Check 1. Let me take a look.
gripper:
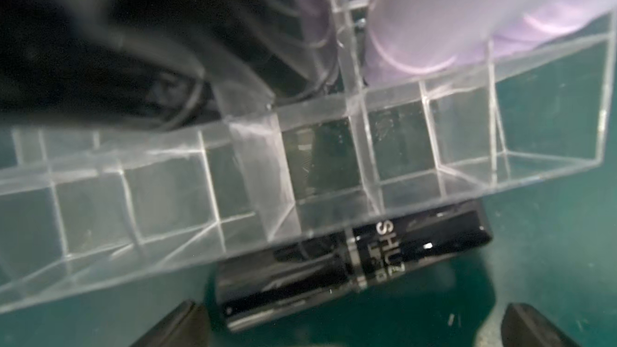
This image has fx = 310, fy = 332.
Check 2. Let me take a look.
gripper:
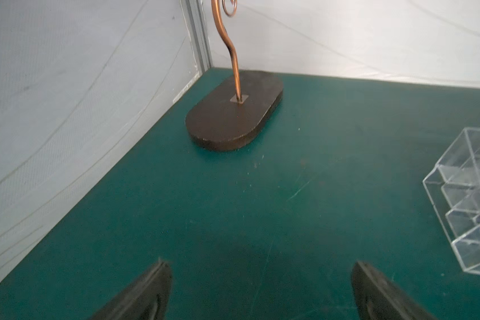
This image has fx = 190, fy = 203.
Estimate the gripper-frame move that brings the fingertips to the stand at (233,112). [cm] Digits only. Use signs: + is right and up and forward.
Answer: -4.2, +2.3, +23.2
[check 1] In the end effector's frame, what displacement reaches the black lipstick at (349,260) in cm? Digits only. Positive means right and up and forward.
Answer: -0.2, +2.4, +0.0
